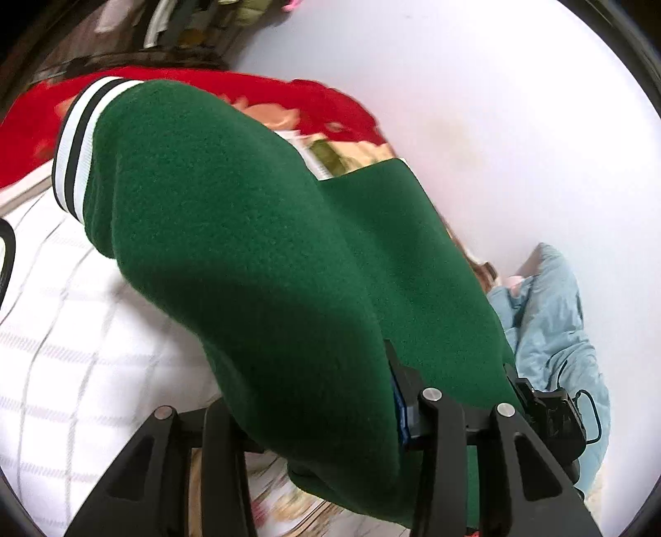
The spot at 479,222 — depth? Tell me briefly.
The depth of the spot at 479,222 is 1.034 metres.
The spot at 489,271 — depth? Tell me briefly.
The depth of the spot at 489,271 is 0.879 metres.
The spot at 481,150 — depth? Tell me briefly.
The depth of the spot at 481,150 is 0.875 metres.
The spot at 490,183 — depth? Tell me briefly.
The depth of the spot at 490,183 is 0.924 metres.
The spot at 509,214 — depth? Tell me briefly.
The depth of the spot at 509,214 is 0.939 metres.
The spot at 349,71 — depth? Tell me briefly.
The depth of the spot at 349,71 is 0.933 metres.
